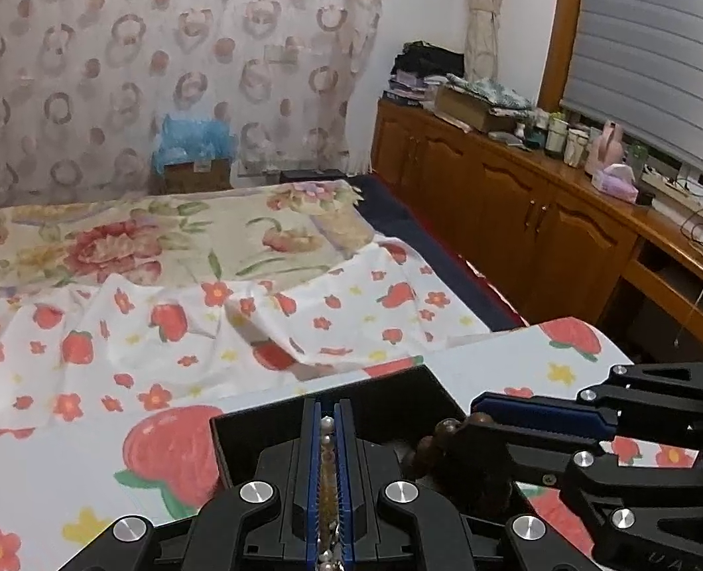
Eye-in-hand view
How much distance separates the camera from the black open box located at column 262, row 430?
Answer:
0.20 meters
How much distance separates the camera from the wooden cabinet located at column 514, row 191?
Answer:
1.44 meters
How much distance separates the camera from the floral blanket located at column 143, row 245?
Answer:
0.93 meters
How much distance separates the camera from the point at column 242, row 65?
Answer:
1.68 meters
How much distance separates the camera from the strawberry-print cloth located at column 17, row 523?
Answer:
0.14 meters
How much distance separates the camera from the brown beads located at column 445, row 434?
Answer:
0.15 meters
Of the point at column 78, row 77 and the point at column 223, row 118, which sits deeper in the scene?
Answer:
The point at column 223, row 118
